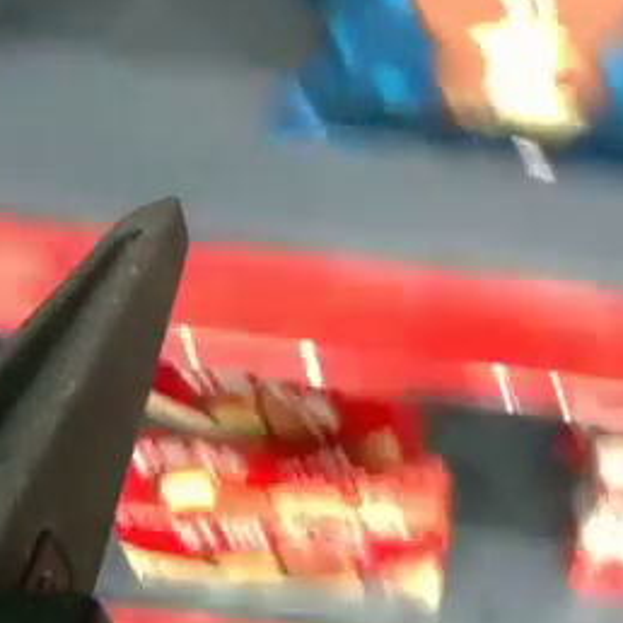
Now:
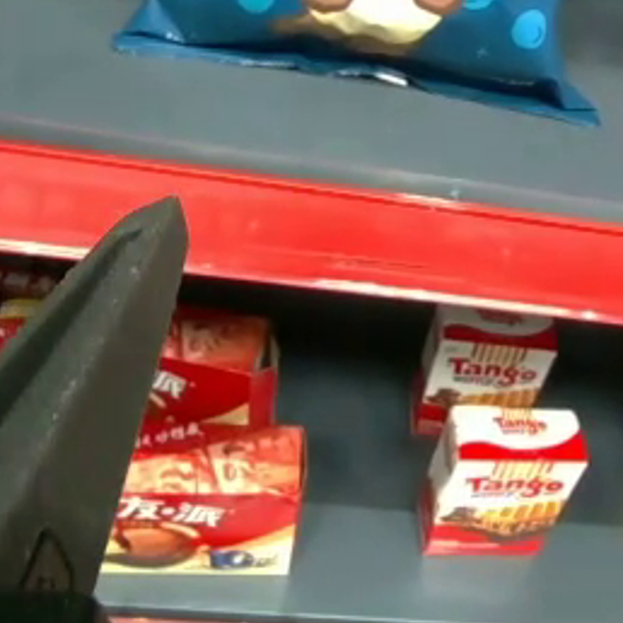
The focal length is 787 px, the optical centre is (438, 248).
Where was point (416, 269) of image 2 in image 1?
[551, 359]
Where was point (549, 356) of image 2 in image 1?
out of view
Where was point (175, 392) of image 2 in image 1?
[327, 416]
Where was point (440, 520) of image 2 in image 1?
[585, 547]
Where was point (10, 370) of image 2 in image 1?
on the gripper
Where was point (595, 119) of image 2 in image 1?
out of view
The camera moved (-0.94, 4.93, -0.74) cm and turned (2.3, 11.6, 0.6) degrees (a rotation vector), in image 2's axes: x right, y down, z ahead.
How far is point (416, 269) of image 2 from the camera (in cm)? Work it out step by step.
In image 1: (551, 359)
Lens distortion: small
Without the rotation = (551, 359) rotated by (-2.3, -11.6, -0.6) degrees = (392, 390)
Parallax in y = 390 - 269 = 121 px
Pixels from centre = 390 - 248 = 142 px
Depth = (focal length * move down - pixels from centre * move ahead) / parallax = (787 * 4.93 - 142 * (-0.74)) / 121 = (3879.91 - (-105.08)) / 121 = 3984.99 / 121 = 32.9 cm
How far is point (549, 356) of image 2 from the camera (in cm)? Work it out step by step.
In image 1: out of view, so can't triangulate
Estimated depth: about 64.0 cm
